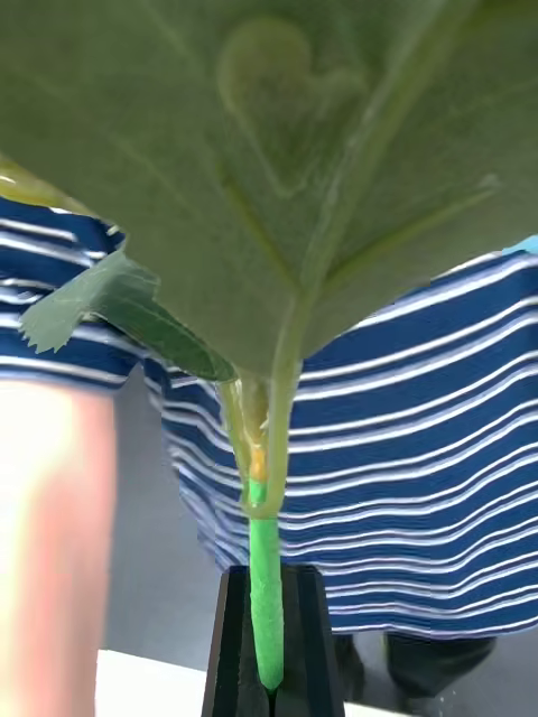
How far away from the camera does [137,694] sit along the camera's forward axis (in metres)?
0.469

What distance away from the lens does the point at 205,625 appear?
0.508m

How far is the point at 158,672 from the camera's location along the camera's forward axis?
0.482 m

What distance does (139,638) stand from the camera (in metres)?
0.514

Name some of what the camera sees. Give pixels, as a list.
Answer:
- person [405, 447]
- green stem [265, 593]

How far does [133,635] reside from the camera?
20.36 inches

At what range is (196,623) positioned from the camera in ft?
1.676

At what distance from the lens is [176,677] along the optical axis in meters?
0.475
